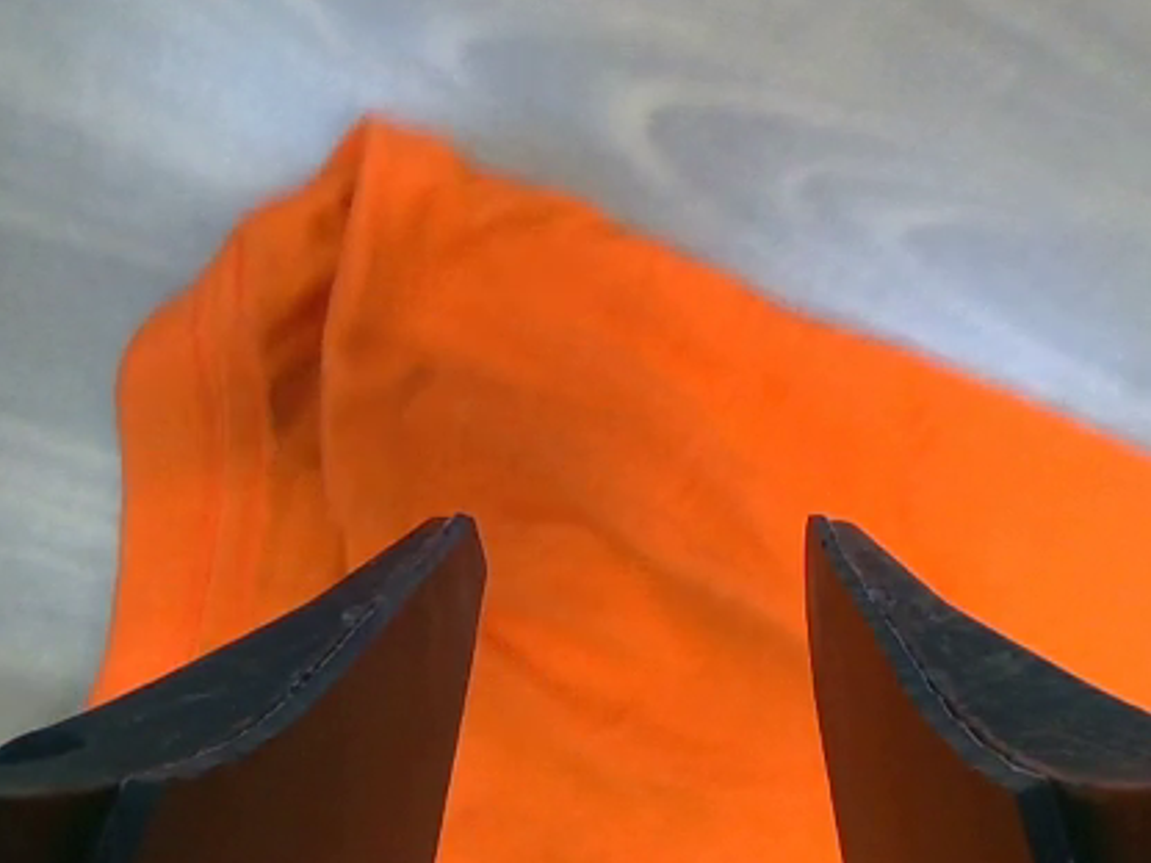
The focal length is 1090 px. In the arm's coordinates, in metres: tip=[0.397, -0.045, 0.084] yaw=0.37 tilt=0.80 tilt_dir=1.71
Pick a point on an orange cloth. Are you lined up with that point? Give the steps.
Orange cloth: at (427, 336)
Where the gripper would land if it went straight down: (581, 471)
Offset right in the image ≈ -0.027 m
Offset up in the image ≈ 0.027 m
Image right, in the arm's axes = (cos(yaw), sin(yaw)) = (cos(0.37), sin(0.37)) = (0.932, 0.362)
Image up, in the arm's axes = (-sin(yaw), cos(yaw)) = (-0.362, 0.932)
Move = offset right × image right + offset up × image up = -0.027 × (0.932, 0.362) + 0.027 × (-0.362, 0.932) = (-0.035, 0.015) m
New position = tip + move = (0.397, -0.045) + (-0.035, 0.015) = (0.362, -0.030) m
Length of the move = √((-0.035)² + 0.015²) = 0.038 m
Lined up (within 0.02 m)? 0.038 ≥ 0.02, so no
